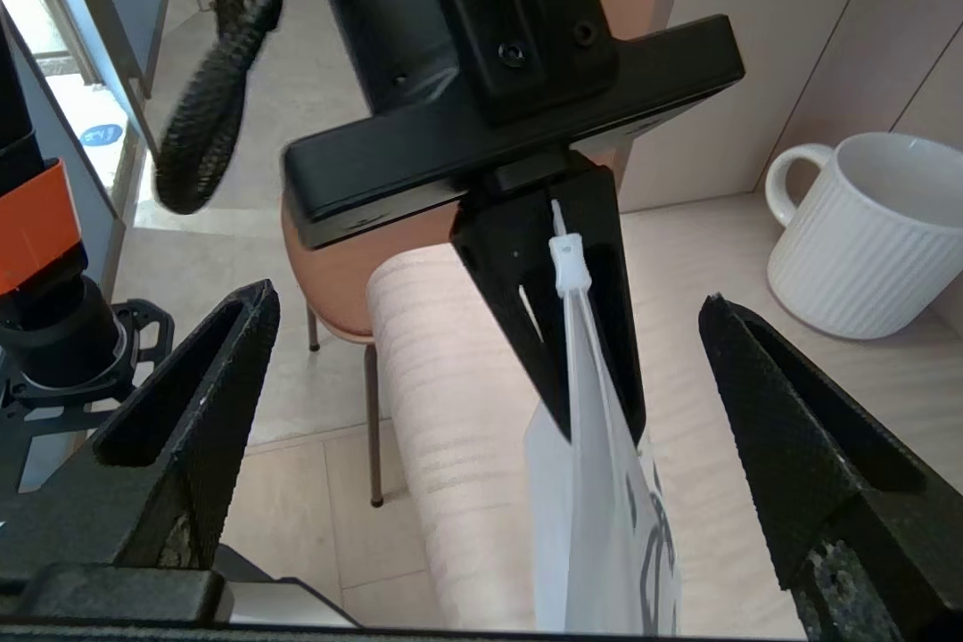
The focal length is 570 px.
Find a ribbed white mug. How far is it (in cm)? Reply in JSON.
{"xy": [876, 231], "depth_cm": 30.2}
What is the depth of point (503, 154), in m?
0.117
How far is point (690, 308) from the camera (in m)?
0.381
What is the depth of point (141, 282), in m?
1.474
